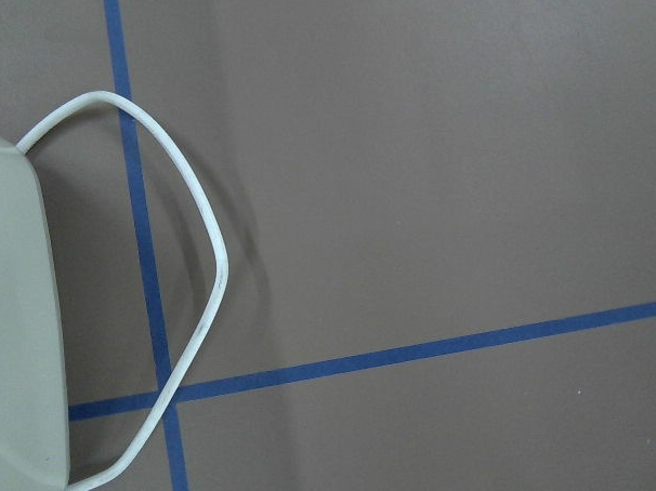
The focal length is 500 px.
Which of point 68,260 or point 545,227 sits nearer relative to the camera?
point 68,260

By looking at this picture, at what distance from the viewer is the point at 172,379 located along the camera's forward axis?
32.0 centimetres

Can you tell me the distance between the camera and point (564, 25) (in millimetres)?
364

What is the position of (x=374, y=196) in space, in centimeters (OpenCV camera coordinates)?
(3.2, -3.4, 34.6)

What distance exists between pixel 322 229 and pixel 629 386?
0.24m

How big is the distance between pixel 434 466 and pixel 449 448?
16 mm

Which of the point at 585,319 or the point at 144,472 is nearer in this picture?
the point at 144,472

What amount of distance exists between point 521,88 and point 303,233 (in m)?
0.19

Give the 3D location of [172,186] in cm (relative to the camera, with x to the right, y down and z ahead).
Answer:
(-10.5, -4.0, 33.7)

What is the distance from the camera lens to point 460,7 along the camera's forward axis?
0.36m

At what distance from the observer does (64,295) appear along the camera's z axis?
328mm

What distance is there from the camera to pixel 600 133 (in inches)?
14.21

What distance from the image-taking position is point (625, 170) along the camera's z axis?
1.182ft

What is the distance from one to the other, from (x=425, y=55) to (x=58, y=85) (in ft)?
0.83

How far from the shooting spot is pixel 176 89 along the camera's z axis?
1.122 ft

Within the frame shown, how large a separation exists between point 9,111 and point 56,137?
0.118ft

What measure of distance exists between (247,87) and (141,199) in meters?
0.10

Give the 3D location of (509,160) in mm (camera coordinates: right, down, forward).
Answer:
(128, -60, 355)

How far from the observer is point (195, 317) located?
333mm

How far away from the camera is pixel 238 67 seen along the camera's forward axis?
346 millimetres
